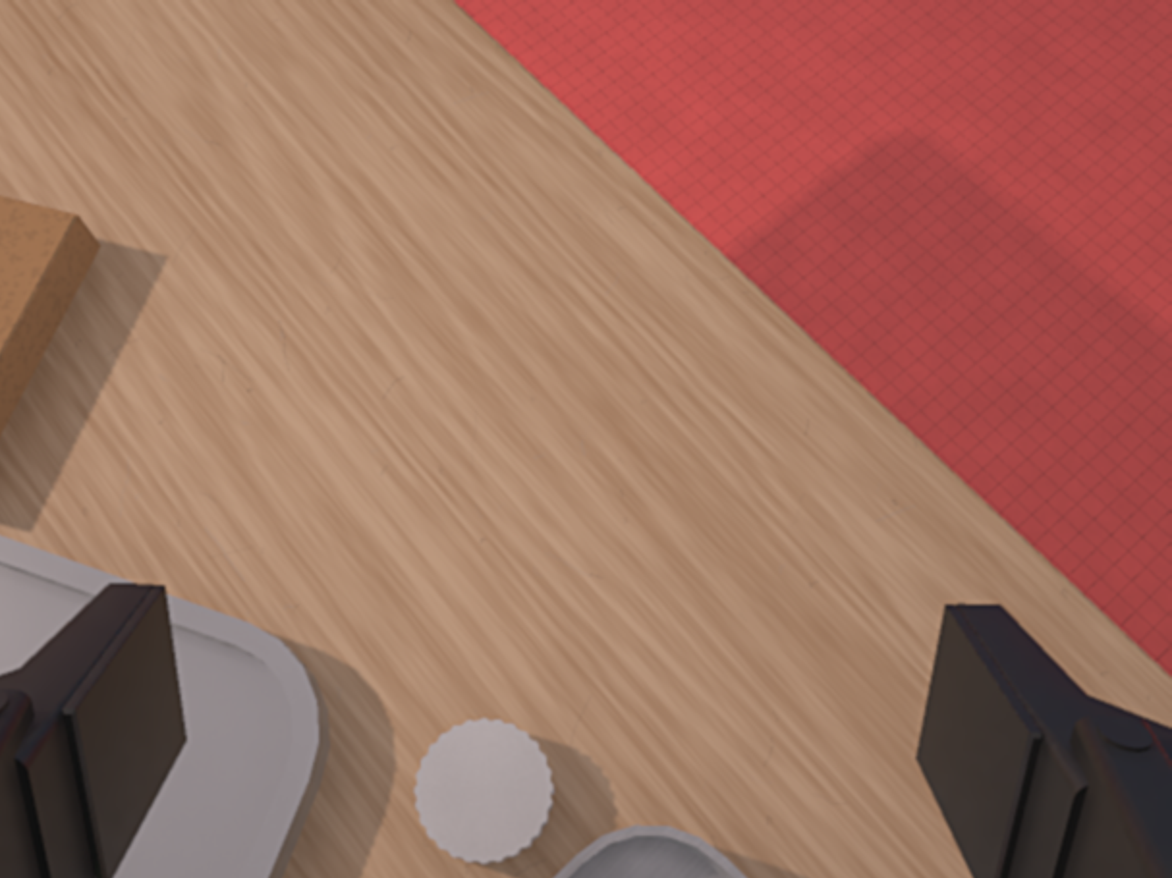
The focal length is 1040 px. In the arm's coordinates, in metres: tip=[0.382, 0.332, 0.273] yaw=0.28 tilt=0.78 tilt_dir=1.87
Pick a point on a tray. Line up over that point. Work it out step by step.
Tray: pixel (228, 759)
Going straight down, the gripper lands at: (564, 797)
Error right in the image ≈ -0.101 m
Error up in the image ≈ 0.008 m
Image right, in the arm's axes = (cos(yaw), sin(yaw)) = (cos(0.28), sin(0.28)) = (0.961, 0.276)
Image up, in the arm's axes = (-sin(yaw), cos(yaw)) = (-0.276, 0.961)
Move = error right · image right + error up · image up = -0.101 · (0.961, 0.276) + 0.008 · (-0.276, 0.961) = (-0.099, -0.020) m
Target = tip + move = (0.382, 0.332) + (-0.099, -0.020) = (0.283, 0.312) m
Distance to move = √((-0.099)² + (-0.020)²) = 0.101 m
Lined up already (within 0.02 m)? 0.101 ≥ 0.02, so no
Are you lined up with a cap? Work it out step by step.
Cap: pixel (483, 792)
Going straight down, the gripper lands at: (564, 797)
Error right in the image ≈ -0.023 m
Error up in the image ≈ 0.000 m
Image right, in the arm's axes = (cos(yaw), sin(yaw)) = (cos(0.28), sin(0.28)) = (0.961, 0.276)
Image up, in the arm's axes = (-sin(yaw), cos(yaw)) = (-0.276, 0.961)
Move = error right · image right + error up · image up = -0.023 · (0.961, 0.276) + 0.000 · (-0.276, 0.961) = (-0.022, -0.006) m
Target = tip + move = (0.382, 0.332) + (-0.022, -0.006) = (0.360, 0.326) m
Distance to move = √((-0.022)² + (-0.006)²) = 0.023 m
Lined up (within 0.02 m)? 0.023 ≥ 0.02, so no
